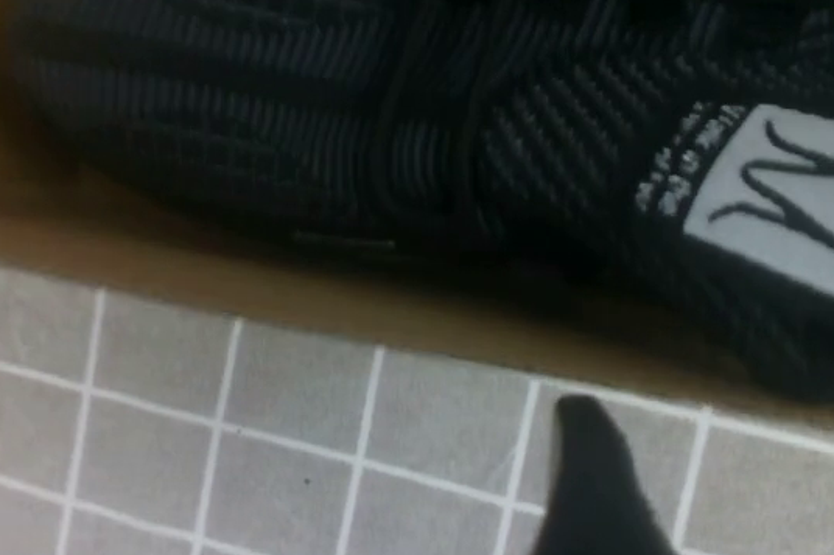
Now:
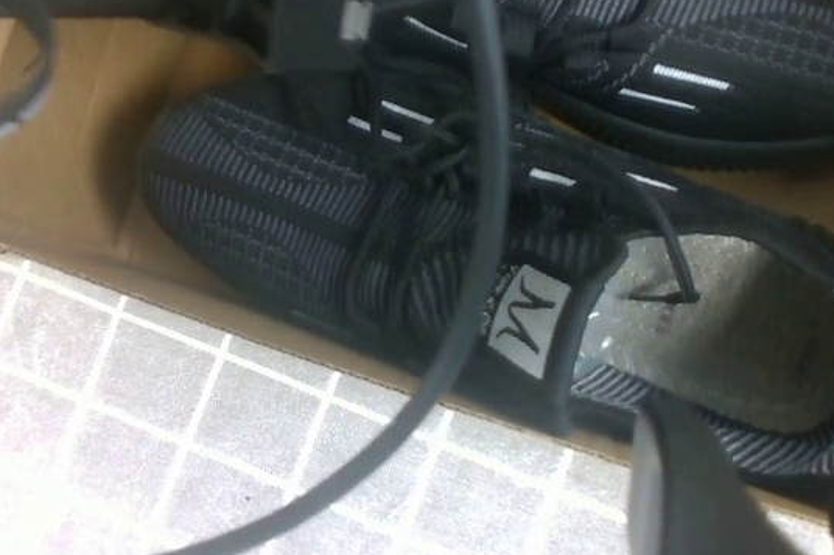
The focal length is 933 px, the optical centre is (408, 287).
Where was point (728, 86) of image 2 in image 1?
out of view
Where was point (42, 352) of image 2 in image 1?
[25, 338]
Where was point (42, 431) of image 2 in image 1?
[47, 434]
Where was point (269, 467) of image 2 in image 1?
[326, 439]
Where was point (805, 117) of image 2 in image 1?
out of view
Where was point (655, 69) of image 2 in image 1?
out of view
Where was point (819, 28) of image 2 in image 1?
out of view
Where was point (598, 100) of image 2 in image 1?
out of view
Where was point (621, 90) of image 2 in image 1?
out of view
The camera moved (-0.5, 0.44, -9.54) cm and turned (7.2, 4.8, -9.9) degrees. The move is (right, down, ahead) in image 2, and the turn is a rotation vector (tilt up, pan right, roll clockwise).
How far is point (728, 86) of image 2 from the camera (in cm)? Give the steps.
Same point in image 1: out of view, so can't triangulate
Depth by eye: about 31.0 cm
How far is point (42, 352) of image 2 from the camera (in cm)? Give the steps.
Same point in image 1: (25, 338)
Lens distortion: small
Without the rotation = (25, 338) rotated by (-7.2, -4.8, 9.9) degrees = (-88, 383)
Shift in x = -88 - 42 = -130 px
Pixels from centre = -88 - 408 = -496 px
Depth = (focal length * move right - pixels from centre * move ahead) / shift = (933 * (-0.5) - (-496) * (-9.54)) / (-130) = (-466.5 - 4731.84) / (-130) = -5198.34 / (-130) = 40.0 cm
